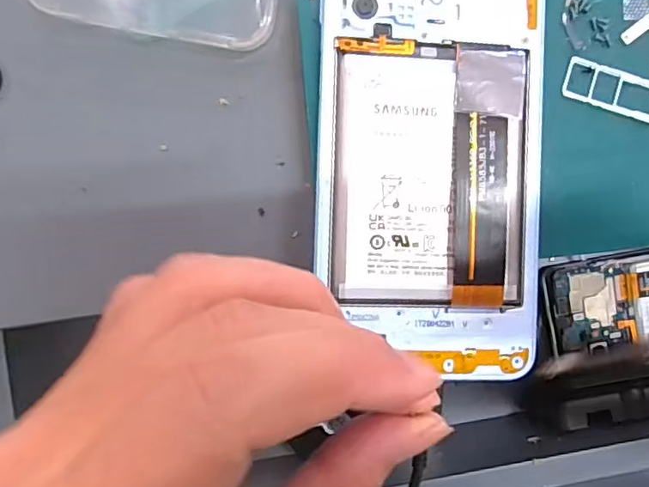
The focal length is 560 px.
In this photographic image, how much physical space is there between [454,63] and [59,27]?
140 mm

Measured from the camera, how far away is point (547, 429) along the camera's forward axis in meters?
0.334

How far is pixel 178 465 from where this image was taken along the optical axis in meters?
0.098

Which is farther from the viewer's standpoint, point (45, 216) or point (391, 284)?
point (45, 216)

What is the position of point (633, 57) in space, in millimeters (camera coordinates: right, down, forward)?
(113, -68, 190)

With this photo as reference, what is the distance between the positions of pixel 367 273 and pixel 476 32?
3.54 inches

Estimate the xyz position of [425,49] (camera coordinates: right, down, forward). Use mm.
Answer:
(35, -66, 187)

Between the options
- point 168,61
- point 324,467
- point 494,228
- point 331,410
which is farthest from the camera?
point 168,61

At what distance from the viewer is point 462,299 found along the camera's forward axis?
0.185 m

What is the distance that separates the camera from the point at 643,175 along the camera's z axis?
190mm

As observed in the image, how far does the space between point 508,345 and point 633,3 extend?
13.3 centimetres

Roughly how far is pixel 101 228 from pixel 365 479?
0.434ft

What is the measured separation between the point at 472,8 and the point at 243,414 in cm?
15.1

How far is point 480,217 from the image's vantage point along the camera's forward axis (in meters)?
0.182

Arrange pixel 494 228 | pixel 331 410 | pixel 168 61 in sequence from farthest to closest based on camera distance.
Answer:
1. pixel 168 61
2. pixel 494 228
3. pixel 331 410

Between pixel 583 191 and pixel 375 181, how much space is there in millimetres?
74

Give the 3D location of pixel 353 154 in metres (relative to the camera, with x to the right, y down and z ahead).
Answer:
(0.010, -0.030, 0.187)

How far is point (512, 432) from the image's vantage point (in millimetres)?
343

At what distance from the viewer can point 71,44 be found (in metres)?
0.214

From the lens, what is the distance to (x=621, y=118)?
0.191 metres

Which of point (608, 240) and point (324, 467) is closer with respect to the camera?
point (324, 467)

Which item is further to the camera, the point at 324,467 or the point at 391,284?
the point at 391,284

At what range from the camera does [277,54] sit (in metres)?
0.209
